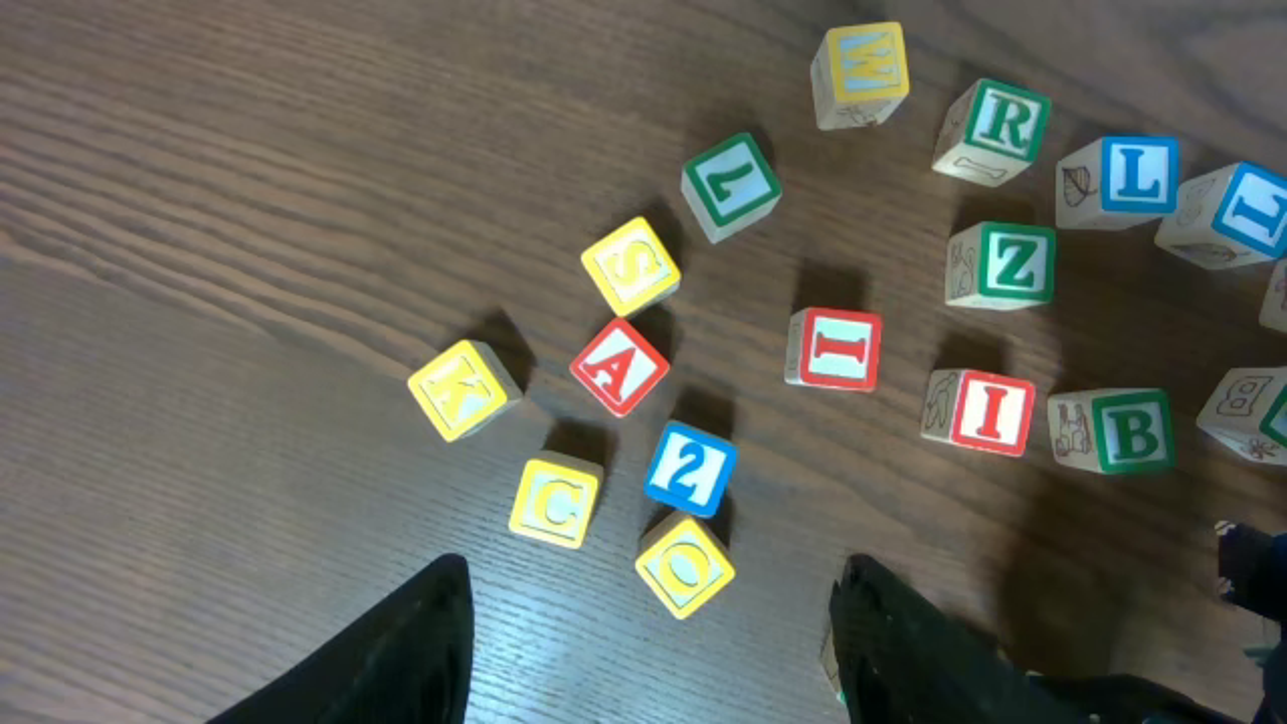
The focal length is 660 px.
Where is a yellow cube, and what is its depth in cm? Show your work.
Position in the image: (628, 262)
Endpoints: (609, 234), (652, 300)
Size in the image = √((652 - 609)² + (300 - 234)²) = 79 px
Actual size ≈ 3.1 cm
Distance = focal length × actual size / size in the image = 660 × 3.1 / 79 = 25.9 cm
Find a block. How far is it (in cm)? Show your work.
Position in the image: (730, 188)
Endpoints: (692, 208), (766, 167)
Size in the image = √((766 - 692)² + (208 - 167)²) = 85 px
Actual size ≈ 3.3 cm
Distance = focal length × actual size / size in the image = 660 × 3.3 / 85 = 25.6 cm
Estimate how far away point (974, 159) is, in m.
0.267
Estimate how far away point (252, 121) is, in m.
0.290
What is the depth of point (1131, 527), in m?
0.281
